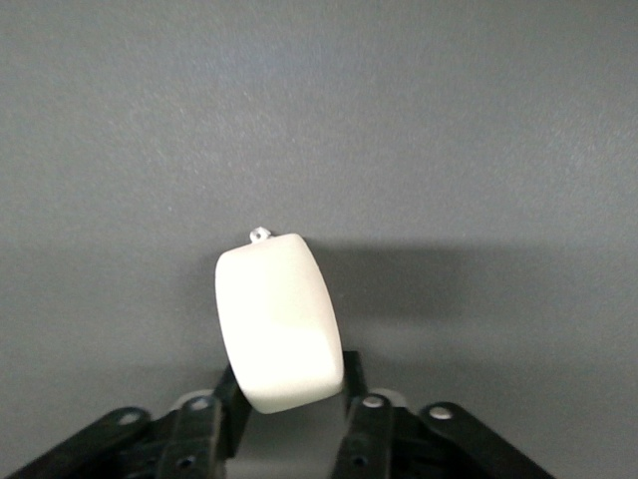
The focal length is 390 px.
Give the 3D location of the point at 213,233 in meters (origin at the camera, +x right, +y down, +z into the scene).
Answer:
(-0.043, -0.004, 0.155)

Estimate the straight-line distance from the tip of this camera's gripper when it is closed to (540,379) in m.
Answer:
0.104

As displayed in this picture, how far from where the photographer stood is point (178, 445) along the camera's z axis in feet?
0.306

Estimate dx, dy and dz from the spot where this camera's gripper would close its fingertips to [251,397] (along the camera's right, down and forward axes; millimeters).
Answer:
(-12, -13, -42)

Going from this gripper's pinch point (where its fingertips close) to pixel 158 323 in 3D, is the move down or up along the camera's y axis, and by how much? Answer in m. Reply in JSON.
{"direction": "up", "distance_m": 0.029}

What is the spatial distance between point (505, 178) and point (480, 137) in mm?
19

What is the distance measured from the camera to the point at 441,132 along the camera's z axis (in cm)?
15.4

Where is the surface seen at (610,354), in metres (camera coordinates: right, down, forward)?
(0.124, 0.048, 0.164)

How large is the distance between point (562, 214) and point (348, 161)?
9.1cm

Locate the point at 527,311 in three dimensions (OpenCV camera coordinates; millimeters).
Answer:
(87, 29, 162)

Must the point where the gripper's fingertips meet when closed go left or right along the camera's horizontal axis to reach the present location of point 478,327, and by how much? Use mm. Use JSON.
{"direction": "right", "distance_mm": 76}

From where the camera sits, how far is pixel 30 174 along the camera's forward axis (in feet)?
0.495

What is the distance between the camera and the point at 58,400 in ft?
0.525

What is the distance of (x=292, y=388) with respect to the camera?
12.1 centimetres

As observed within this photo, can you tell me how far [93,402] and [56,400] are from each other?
0.015m

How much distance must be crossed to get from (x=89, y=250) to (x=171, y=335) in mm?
48

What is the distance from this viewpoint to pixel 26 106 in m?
0.148

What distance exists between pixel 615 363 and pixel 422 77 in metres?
0.146

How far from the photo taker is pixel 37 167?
151 millimetres

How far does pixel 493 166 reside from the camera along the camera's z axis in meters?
0.155

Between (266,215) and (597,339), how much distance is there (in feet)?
0.491

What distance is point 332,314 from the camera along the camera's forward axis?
127mm
